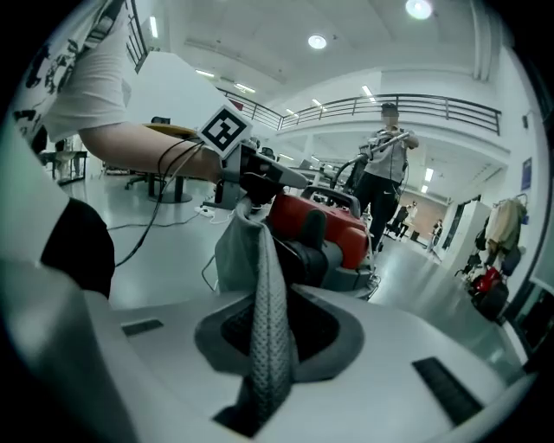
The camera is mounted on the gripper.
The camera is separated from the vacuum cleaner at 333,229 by 202 millimetres.
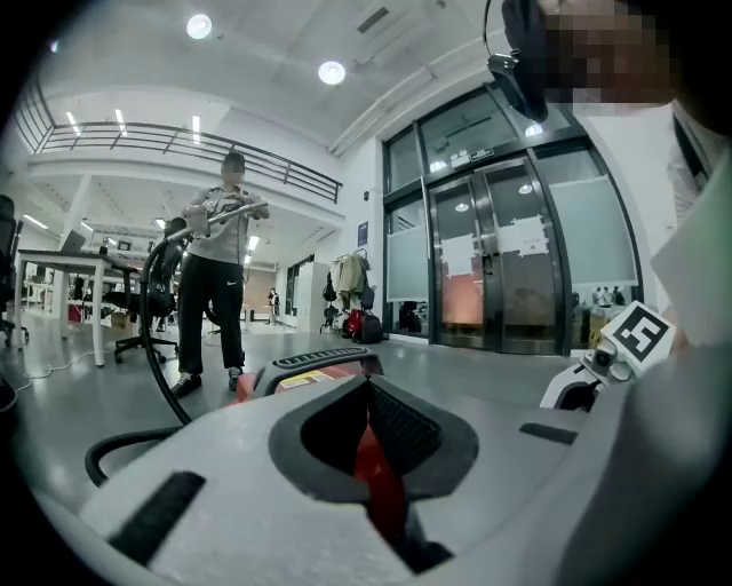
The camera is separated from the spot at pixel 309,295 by 3928 millimetres.
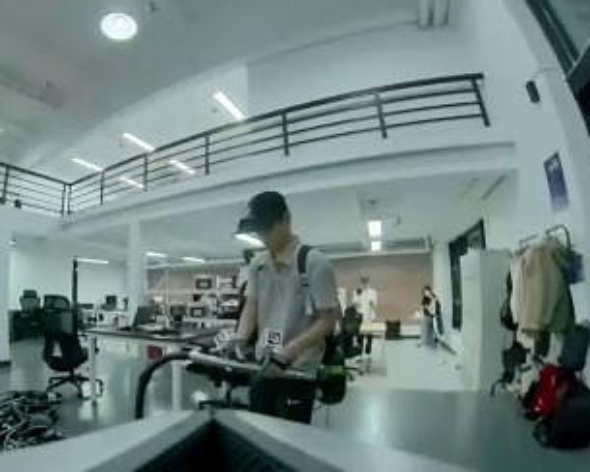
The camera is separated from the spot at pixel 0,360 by 2473 millimetres.
